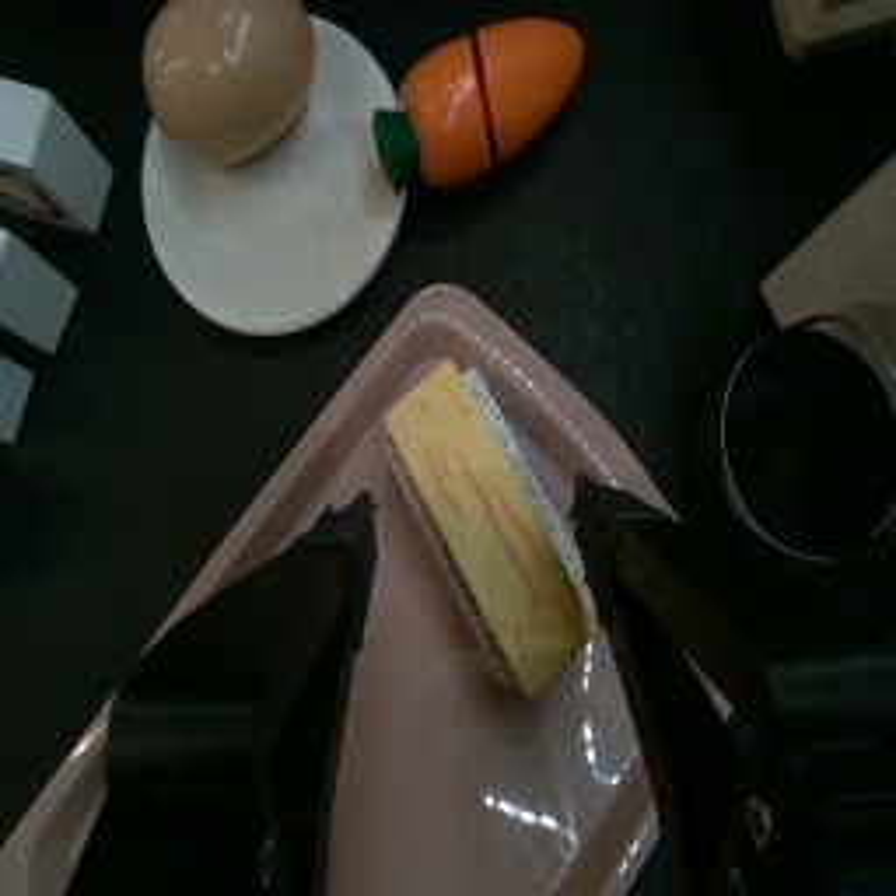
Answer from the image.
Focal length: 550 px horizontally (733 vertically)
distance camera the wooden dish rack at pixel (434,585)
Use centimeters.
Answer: I don't see the wooden dish rack anywhere in the frame.
Give the pixel coordinates of the egg block.
Answer: (488,526)
Give the pixel coordinates of the brown ball.
Answer: (225,71)
Point to the pink tray.
Answer: (407,757)
